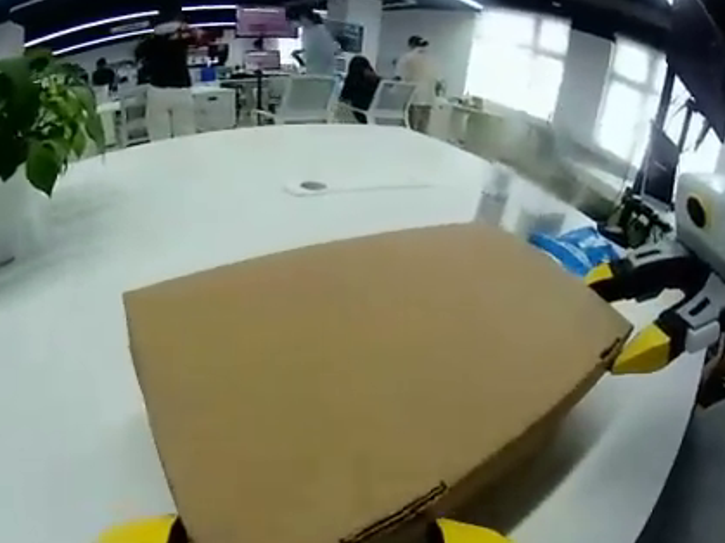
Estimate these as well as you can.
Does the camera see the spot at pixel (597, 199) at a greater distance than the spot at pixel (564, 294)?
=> Yes.
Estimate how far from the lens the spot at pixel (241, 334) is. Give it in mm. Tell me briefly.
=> 138 millimeters from the camera.
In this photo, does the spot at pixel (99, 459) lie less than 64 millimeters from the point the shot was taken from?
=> No.
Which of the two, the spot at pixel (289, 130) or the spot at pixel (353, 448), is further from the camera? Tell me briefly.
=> the spot at pixel (289, 130)
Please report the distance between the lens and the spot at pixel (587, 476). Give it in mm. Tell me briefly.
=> 205 millimeters from the camera.
